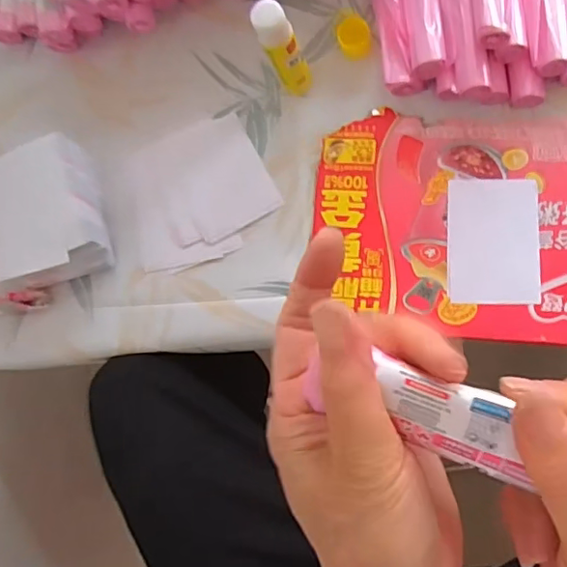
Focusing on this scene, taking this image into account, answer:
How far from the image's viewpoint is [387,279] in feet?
1.651

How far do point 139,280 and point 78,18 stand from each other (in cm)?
24.8

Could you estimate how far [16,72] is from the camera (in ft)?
2.040

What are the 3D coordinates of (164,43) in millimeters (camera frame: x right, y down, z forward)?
(-111, -238, 591)

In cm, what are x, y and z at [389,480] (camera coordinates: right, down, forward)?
(3.6, 6.5, 18.3)

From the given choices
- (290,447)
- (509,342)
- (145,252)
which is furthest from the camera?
(145,252)

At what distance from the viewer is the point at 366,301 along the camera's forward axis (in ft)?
1.653

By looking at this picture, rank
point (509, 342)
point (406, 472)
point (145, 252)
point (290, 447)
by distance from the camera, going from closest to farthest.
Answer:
point (406, 472)
point (290, 447)
point (509, 342)
point (145, 252)

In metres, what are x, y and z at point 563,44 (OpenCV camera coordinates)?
(0.243, -0.206, 0.456)

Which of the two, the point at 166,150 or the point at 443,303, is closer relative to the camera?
the point at 443,303

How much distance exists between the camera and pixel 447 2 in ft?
1.589

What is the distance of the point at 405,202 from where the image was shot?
0.507 metres

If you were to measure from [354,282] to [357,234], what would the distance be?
0.148 feet

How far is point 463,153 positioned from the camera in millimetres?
500

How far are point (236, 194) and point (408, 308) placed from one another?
7.72 inches

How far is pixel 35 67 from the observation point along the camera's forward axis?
2.031 ft

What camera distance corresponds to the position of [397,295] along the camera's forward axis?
0.499 meters

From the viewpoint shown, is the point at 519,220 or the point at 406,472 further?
the point at 519,220

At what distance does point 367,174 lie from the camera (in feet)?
1.703

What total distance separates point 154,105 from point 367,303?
0.290m

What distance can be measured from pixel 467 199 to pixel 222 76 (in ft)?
0.877

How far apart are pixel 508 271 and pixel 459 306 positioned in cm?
5.4

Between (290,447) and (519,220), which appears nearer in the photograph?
(290,447)
